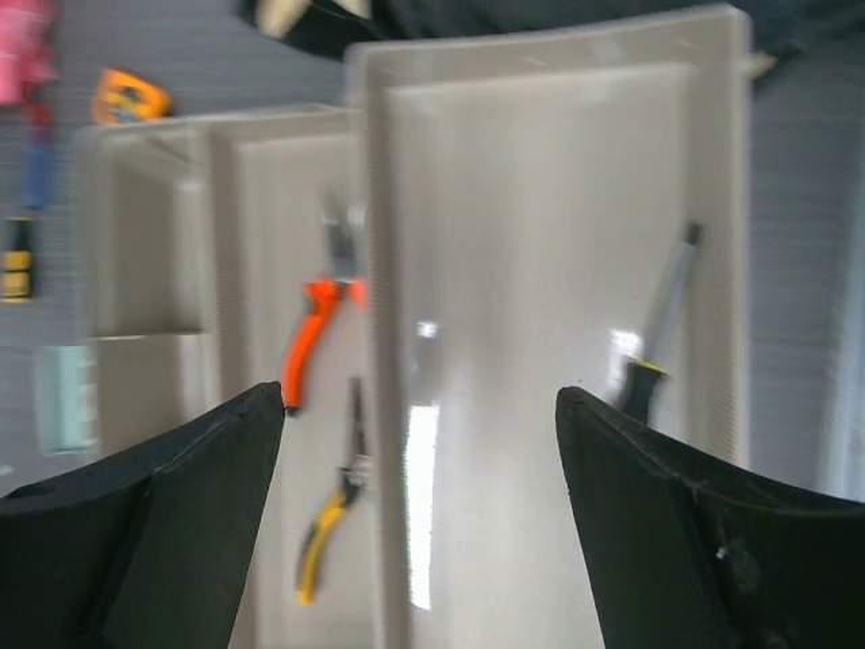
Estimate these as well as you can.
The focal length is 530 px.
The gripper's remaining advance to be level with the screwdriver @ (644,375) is 6.9 centimeters.
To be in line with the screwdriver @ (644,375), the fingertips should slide 11.0 centimeters right.
